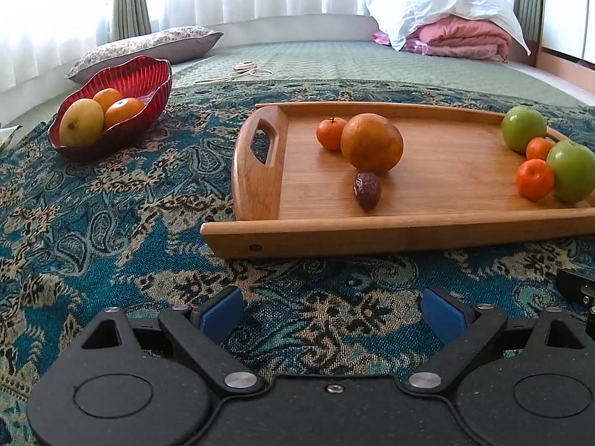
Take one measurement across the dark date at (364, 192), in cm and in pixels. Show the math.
Actual size ≈ 1.9 cm
Edges: (353, 192), (381, 192)
Size in pixels = 381 − 353 = 28 px
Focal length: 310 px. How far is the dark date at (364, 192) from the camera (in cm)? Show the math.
Depth = focal length × actual size / size in pixels = 310 × 1.9 / 28 = 21.0 cm
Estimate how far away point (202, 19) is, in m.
1.332
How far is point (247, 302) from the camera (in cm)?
16.1
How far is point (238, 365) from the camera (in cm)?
6.5
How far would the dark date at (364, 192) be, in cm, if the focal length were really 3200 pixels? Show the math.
Depth = focal length × actual size / size in pixels = 3200 × 1.9 / 28 = 217.1 cm
